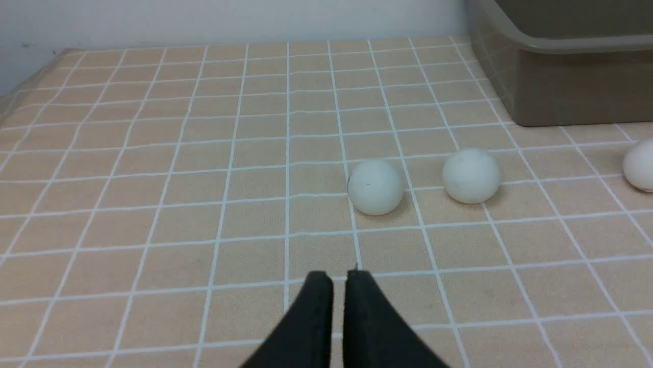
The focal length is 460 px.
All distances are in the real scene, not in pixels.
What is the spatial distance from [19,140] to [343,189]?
31.1 centimetres

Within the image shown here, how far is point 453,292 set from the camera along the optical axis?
0.286 metres

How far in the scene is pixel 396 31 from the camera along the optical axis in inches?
22.28

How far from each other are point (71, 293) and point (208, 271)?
0.087 meters

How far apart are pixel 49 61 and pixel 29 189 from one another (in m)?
0.265

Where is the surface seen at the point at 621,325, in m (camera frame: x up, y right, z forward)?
(-0.078, 0.168, 0.265)

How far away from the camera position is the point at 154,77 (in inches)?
20.14

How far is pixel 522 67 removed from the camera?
36.6 cm

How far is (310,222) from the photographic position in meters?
0.335

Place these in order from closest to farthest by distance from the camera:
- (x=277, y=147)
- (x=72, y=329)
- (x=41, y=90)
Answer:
(x=72, y=329)
(x=277, y=147)
(x=41, y=90)

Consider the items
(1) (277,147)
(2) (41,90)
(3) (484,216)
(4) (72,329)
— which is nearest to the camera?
(4) (72,329)

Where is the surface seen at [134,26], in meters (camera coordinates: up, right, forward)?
(0.198, -0.236, 0.563)

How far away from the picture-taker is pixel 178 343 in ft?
0.881

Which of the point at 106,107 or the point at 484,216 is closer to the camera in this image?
the point at 484,216

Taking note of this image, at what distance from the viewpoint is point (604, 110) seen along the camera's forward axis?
1.286ft

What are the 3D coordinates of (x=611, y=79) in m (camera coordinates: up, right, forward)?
(0.087, 0.224, 0.367)

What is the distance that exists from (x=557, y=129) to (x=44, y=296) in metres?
0.415

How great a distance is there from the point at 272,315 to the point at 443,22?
42.8cm

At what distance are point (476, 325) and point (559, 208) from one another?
0.405 ft

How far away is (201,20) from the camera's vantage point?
1.827 ft

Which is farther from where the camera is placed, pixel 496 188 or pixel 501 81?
pixel 501 81

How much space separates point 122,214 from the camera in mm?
351
